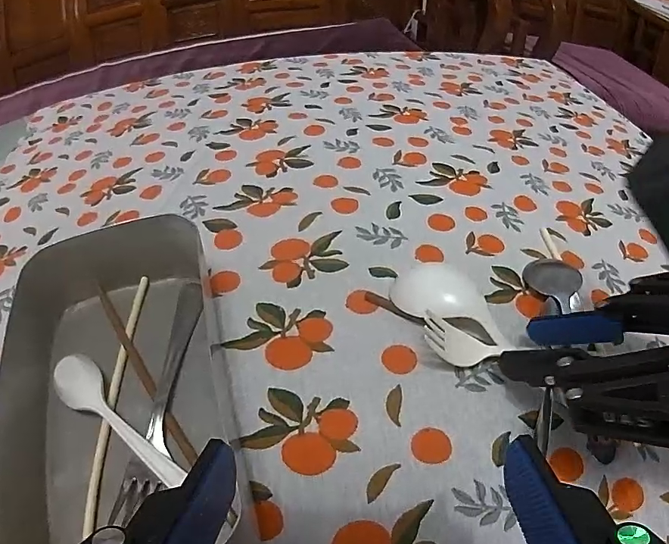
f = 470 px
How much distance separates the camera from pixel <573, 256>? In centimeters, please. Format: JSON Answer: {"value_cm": 33.4}
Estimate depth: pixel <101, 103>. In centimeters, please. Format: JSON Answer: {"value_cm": 56.4}
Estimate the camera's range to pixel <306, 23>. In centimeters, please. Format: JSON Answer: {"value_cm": 115.9}
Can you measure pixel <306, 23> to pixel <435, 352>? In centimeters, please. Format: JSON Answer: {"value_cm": 116.8}
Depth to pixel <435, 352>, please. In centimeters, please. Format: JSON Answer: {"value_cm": 26.7}
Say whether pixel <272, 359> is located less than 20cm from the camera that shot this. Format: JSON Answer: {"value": false}
